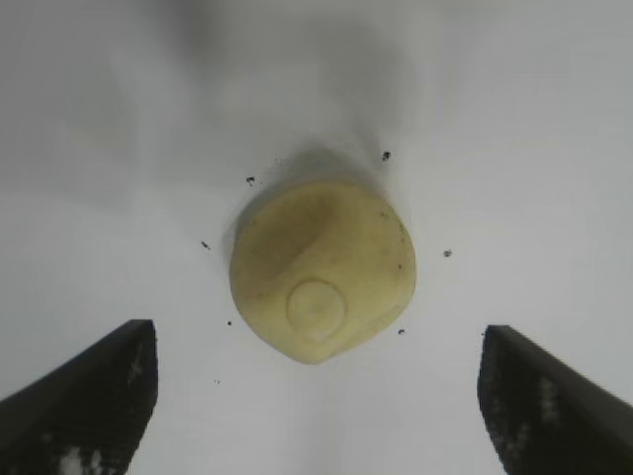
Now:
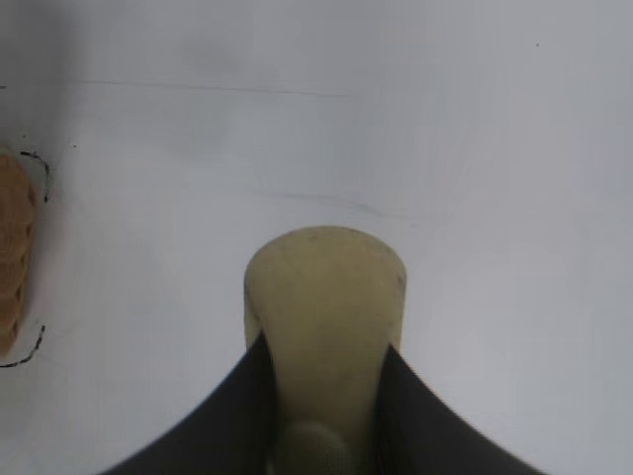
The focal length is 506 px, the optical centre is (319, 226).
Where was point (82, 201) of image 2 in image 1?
out of view
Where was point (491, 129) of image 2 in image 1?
out of view
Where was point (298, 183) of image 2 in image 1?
out of view
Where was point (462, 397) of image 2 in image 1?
[556, 312]
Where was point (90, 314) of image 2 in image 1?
out of view
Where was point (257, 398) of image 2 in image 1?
on the gripper
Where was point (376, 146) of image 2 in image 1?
out of view
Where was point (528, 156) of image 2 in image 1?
out of view
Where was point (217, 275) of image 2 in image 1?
[82, 90]
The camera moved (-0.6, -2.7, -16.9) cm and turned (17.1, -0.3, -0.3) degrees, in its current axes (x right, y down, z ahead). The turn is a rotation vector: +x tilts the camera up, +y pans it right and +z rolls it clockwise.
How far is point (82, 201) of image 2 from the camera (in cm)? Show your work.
Same point in image 1: out of view, so can't triangulate
Depth ≈ 33.5 cm
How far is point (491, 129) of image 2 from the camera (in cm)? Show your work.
Same point in image 1: out of view, so can't triangulate
Depth ≈ 34.3 cm
